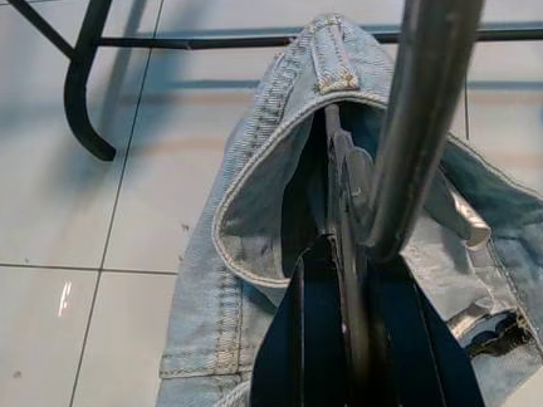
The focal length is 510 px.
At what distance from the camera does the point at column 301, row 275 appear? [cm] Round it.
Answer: 8 cm
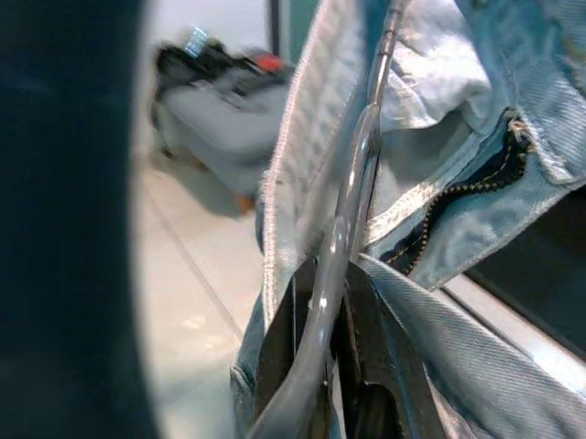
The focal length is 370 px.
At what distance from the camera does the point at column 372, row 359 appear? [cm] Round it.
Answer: 7 cm
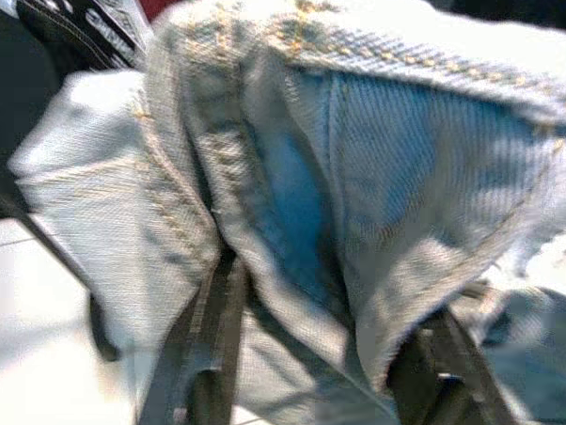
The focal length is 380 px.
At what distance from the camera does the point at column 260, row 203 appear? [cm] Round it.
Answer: 9 cm
